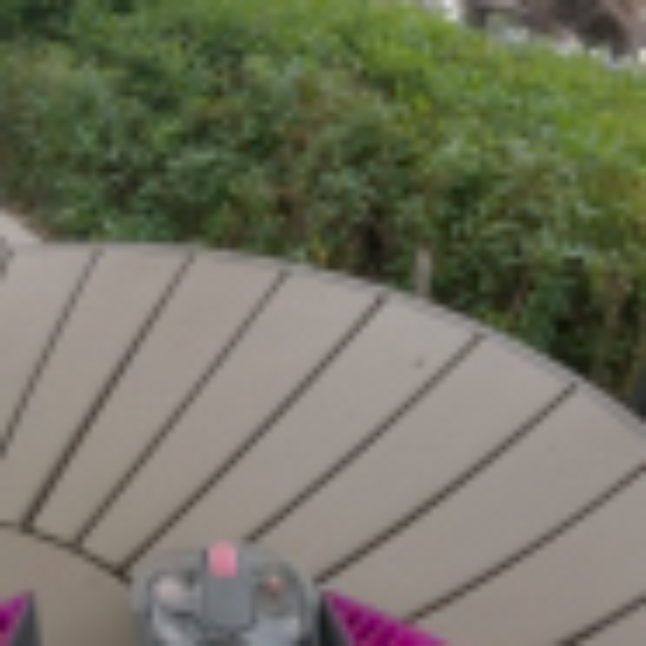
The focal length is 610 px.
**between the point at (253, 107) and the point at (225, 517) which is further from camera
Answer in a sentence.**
That's the point at (253, 107).

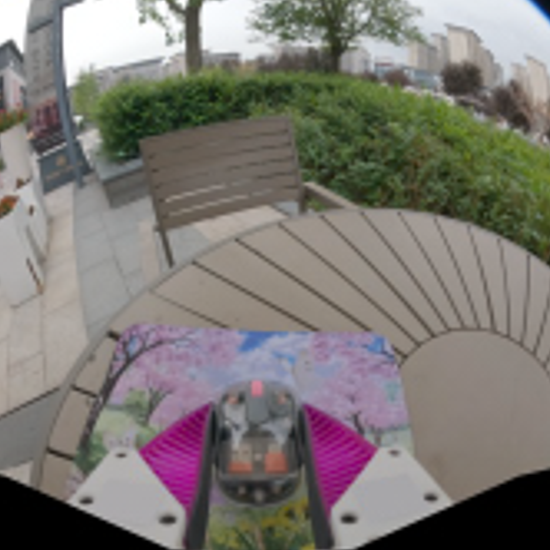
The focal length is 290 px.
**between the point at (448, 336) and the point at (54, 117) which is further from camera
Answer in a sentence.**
That's the point at (54, 117).

